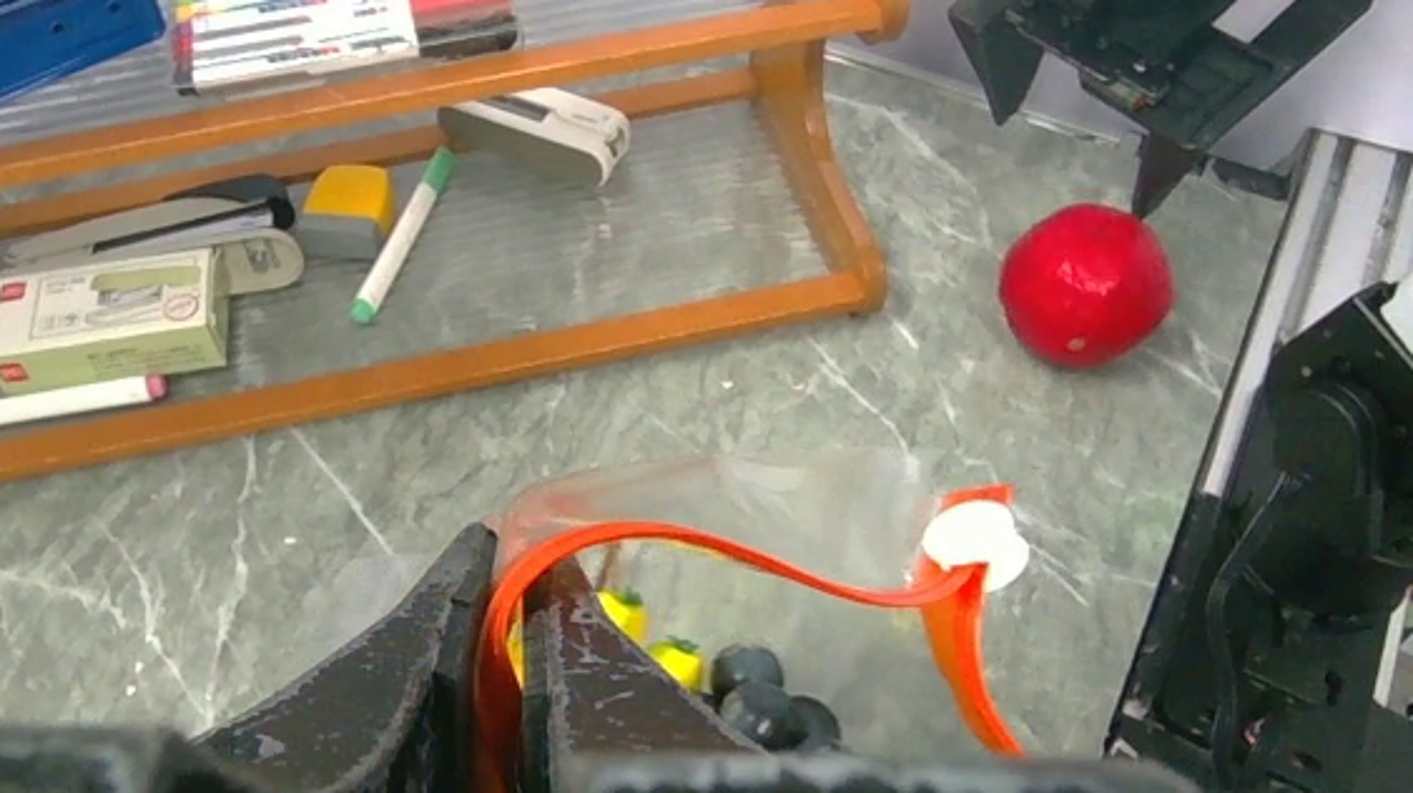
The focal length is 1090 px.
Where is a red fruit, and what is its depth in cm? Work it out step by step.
Position in the image: (1087, 277)
Opposite edges: (1050, 215), (1119, 354)
Size in the image = √((1119 - 1050)² + (354 - 215)²) = 155 px
Physical size ≈ 7.1 cm
Distance = focal length × physical size / size in the image = 1090 × 7.1 / 155 = 49.9 cm
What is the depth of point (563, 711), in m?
0.084
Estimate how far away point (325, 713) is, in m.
0.083
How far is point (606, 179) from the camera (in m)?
0.584
